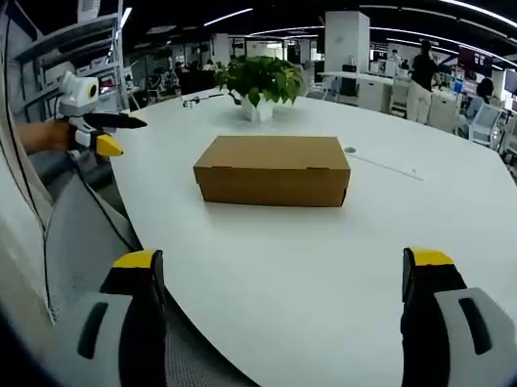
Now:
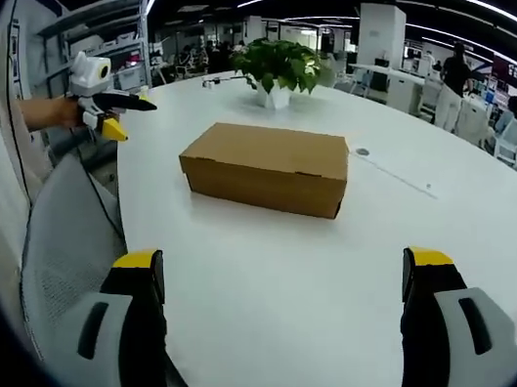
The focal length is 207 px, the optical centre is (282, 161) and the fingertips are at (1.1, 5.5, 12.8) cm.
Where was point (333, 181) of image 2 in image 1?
[339, 172]
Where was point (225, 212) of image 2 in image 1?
[241, 215]
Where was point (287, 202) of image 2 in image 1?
[295, 198]
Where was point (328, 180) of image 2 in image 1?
[335, 171]
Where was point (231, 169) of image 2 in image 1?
[247, 173]
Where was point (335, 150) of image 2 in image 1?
[333, 148]
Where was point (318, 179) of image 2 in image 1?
[326, 172]
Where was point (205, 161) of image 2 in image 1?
[222, 169]
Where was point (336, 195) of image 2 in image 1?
[342, 185]
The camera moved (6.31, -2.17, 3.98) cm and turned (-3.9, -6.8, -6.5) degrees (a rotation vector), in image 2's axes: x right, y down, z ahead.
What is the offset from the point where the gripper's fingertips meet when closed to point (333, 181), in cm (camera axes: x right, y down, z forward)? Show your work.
Same point in image 1: (339, 172)
Lens distortion: small
With the camera's turn undone = (339, 172) rotated by (3.9, 6.8, 6.5) degrees = (365, 166)
Disparity in x = 365 − 333 = 32 px
Pixels from centre = 365 − 282 = 83 px
Depth = (focal length × move right − pixels from centre × move ahead) ÷ disparity = (207 × 6.31 − 83 × 3.98) ÷ 32 = (1306.17 − 330.34) ÷ 32 = 975.83 ÷ 32 = 30.5 cm
Right of the camera ≈ 7.7 cm
Down from the camera ≈ 3.1 cm
Offset = (right, down, depth) − fingertips = (7.7, 3.1, 30.5) − (1.1, 5.5, 12.8) = (6.6, -2.4, 17.7) cm
Would the fingertips close on that exact spot? no
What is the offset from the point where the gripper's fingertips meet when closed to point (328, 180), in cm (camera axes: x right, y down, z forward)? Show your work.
Same point in image 1: (335, 171)
Lens distortion: small
With the camera's turn undone = (335, 171) rotated by (3.9, 6.8, 6.5) degrees = (361, 165)
Disparity in x = 361 − 328 = 33 px
Pixels from centre = 361 − 282 = 79 px
Depth = (focal length × move right − pixels from centre × move ahead) ÷ disparity = (207 × 6.31 − 79 × 3.98) ÷ 33 = (1306.17 − 314.42) ÷ 33 = 991.75 ÷ 33 = 30.1 cm
Right of the camera ≈ 6.9 cm
Down from the camera ≈ 2.8 cm
Offset = (right, down, depth) − fingertips = (6.9, 2.8, 30.1) − (1.1, 5.5, 12.8) = (5.8, -2.7, 17.3) cm
Would the fingertips close on that exact spot? no
